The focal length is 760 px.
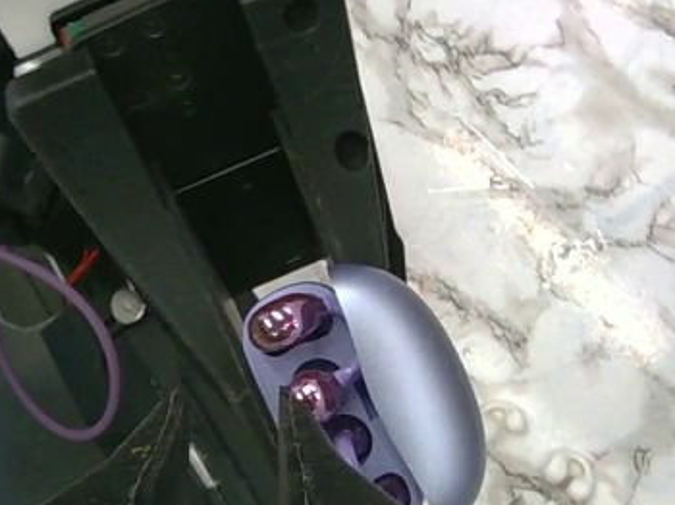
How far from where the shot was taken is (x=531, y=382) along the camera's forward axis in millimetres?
438

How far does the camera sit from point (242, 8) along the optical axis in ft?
0.523

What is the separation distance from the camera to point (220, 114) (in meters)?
0.187

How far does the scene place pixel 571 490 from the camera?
414mm

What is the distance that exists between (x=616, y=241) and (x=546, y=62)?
123mm

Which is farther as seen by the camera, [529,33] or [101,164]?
[529,33]

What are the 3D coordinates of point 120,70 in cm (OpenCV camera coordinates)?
(-4.9, -4.1, 17.0)

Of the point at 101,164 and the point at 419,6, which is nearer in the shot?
the point at 101,164

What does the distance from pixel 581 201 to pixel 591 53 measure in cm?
9.4

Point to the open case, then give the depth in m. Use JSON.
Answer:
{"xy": [423, 394], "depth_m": 0.152}

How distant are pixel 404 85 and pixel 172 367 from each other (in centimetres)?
24.7

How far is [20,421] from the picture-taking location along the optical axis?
547 mm

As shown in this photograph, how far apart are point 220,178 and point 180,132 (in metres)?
0.019

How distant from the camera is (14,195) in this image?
0.453 m

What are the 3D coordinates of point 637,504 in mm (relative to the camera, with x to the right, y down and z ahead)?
(157, 133, 404)

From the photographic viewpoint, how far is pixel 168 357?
0.520 m

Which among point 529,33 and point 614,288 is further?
point 529,33

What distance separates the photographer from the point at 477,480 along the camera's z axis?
158 millimetres
